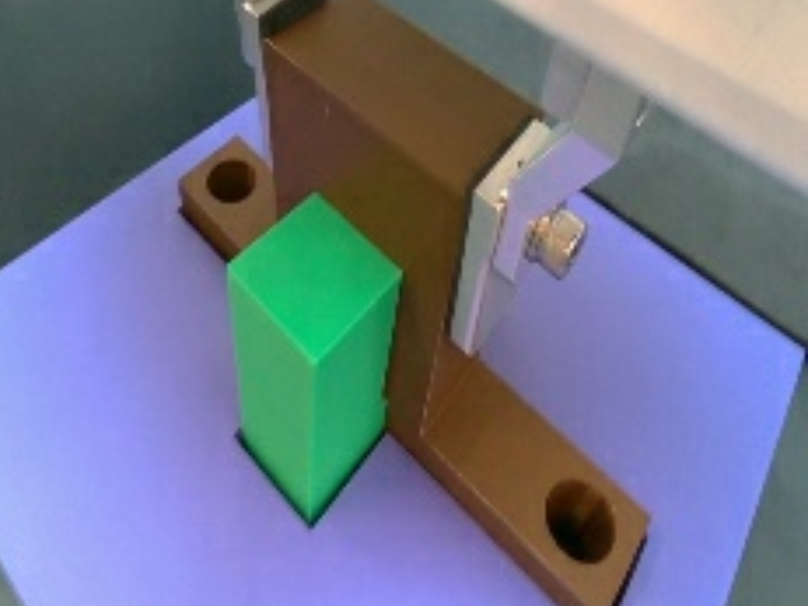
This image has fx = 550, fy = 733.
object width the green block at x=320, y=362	1.6 in
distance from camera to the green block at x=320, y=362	4.7 in
